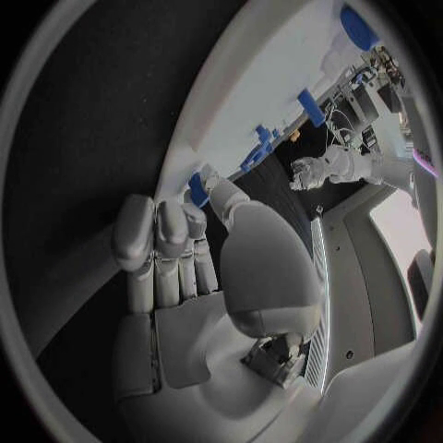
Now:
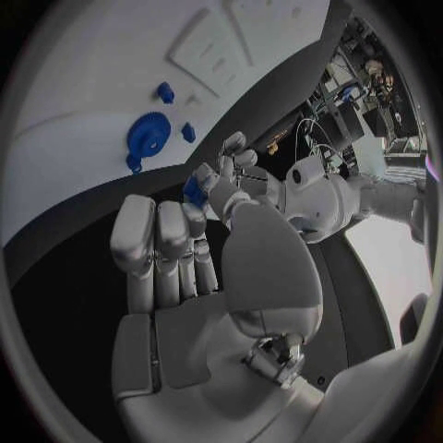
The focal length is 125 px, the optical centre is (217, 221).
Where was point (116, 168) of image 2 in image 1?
[234, 170]
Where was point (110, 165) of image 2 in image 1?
[234, 168]
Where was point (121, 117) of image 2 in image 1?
[255, 144]
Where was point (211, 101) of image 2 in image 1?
[282, 129]
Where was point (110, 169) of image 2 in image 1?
[232, 170]
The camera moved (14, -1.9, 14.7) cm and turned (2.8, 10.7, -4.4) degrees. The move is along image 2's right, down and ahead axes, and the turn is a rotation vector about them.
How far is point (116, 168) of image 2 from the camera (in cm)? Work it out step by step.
Same point in image 1: (234, 170)
Lens distortion: too large to triangulate
Estimated depth ≈ 14.1 cm
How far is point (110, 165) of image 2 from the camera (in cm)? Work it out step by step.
Same point in image 1: (234, 168)
Lens distortion: too large to triangulate
Estimated depth ≈ 12.7 cm
